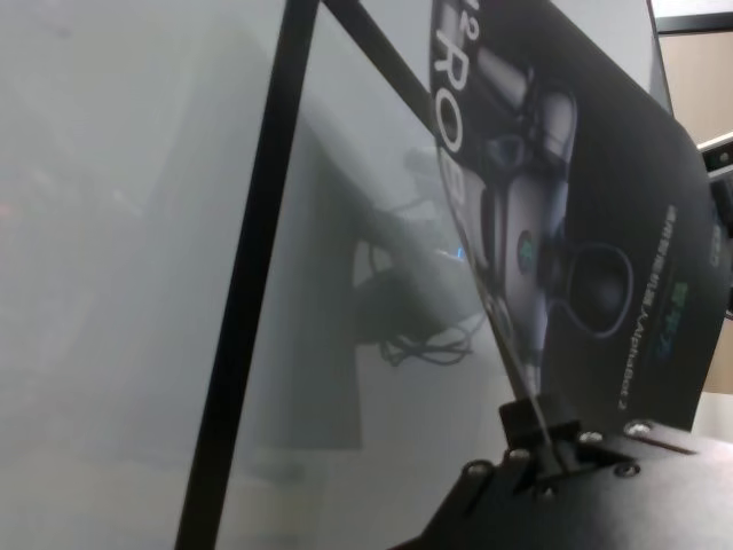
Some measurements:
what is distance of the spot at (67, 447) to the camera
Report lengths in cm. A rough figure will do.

11

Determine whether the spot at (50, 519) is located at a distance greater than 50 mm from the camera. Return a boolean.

true

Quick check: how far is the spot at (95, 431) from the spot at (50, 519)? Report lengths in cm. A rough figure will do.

2

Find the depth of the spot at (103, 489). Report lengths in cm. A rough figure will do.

11

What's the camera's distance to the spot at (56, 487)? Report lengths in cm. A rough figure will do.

11

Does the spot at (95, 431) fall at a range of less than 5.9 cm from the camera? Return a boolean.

false

